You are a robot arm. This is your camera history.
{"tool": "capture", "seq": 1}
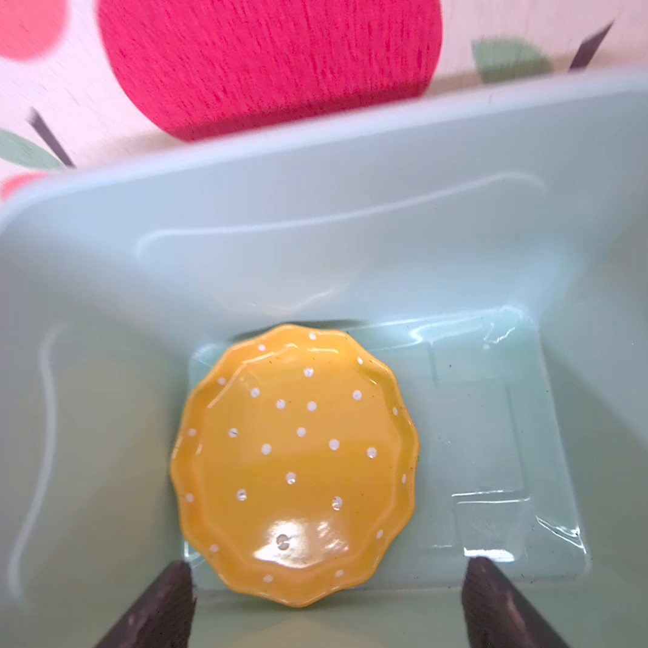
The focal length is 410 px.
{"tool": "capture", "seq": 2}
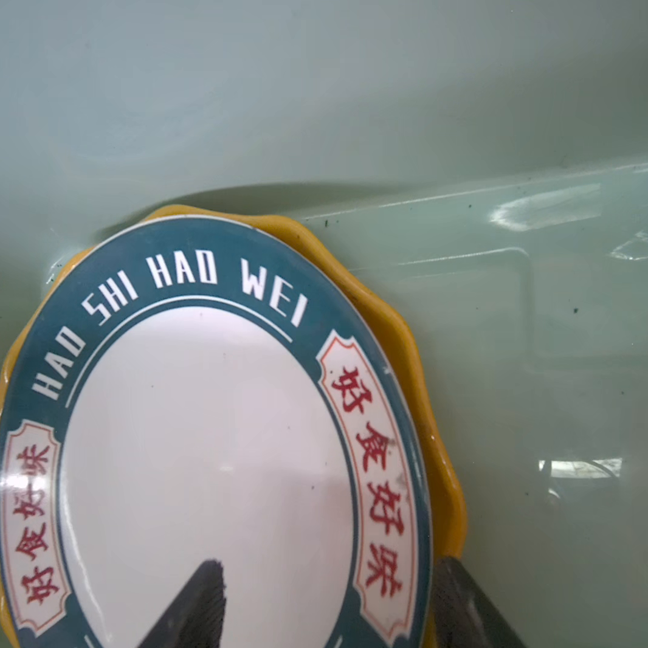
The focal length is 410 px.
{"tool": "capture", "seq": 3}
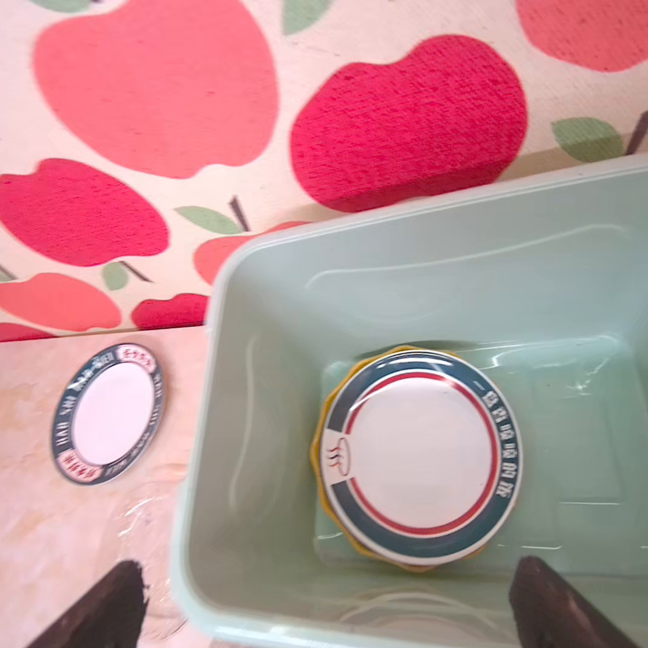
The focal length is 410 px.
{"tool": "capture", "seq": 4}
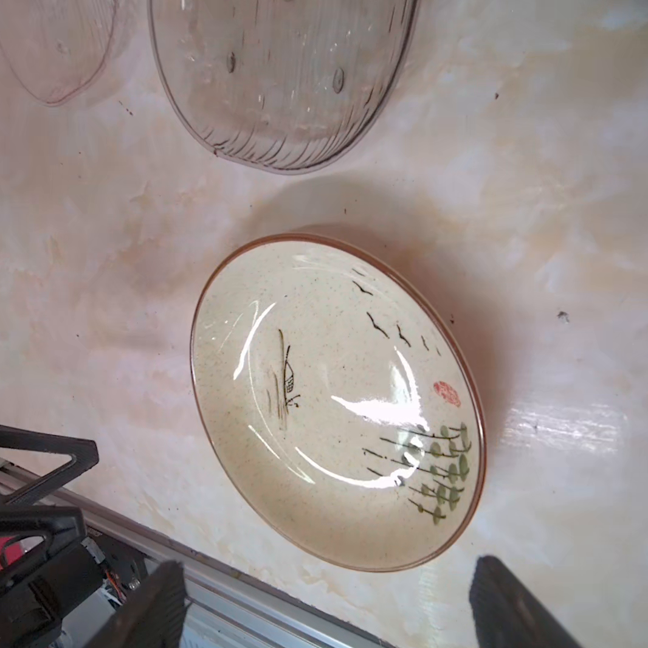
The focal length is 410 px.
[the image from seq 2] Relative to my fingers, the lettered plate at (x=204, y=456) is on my left.
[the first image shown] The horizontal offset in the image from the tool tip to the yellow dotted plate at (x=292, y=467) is 2.4 cm left.
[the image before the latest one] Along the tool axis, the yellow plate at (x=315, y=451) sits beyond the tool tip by 27.1 cm.
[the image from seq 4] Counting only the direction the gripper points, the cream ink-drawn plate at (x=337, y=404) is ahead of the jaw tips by 14.2 cm.
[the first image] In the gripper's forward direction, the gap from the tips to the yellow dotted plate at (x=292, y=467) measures 18.7 cm.
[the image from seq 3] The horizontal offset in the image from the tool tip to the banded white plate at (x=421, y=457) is 9.5 cm right.
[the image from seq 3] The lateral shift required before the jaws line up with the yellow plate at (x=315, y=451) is 0.7 cm left.
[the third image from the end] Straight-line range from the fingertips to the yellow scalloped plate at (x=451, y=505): 4.3 cm.
